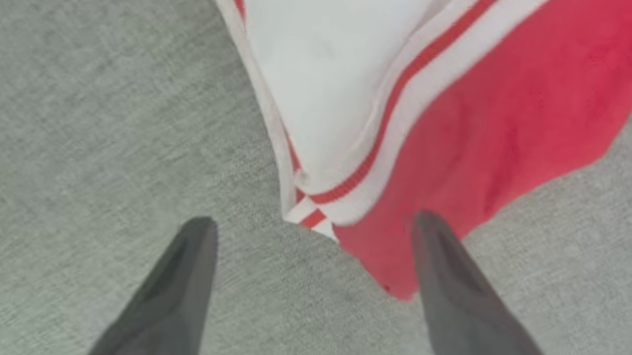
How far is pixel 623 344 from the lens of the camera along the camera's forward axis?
18.0 cm

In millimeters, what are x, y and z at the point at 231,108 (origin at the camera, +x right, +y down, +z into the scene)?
(-23, -19, 136)

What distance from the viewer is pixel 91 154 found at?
0.142 metres

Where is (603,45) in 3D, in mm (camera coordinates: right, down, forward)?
(75, -34, 124)

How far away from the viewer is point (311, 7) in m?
0.125

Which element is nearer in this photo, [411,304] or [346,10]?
[346,10]

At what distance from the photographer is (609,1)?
0.120 m

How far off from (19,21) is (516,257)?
6.23 inches

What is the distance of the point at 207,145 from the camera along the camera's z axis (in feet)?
0.460

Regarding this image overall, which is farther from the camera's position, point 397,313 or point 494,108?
point 397,313

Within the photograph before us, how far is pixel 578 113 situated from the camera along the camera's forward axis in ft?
0.430

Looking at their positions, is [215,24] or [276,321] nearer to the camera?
[215,24]

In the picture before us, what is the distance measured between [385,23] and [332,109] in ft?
0.086

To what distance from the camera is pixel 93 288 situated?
16.1 centimetres

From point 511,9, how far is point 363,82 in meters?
0.041

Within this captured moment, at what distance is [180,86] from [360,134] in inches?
1.97

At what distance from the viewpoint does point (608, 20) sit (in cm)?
12.2

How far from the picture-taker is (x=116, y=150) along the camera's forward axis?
0.142 meters

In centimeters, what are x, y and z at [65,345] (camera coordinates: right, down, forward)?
(-8.7, 5.8, 17.2)

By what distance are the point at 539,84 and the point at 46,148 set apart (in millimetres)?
137

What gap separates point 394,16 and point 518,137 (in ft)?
0.157
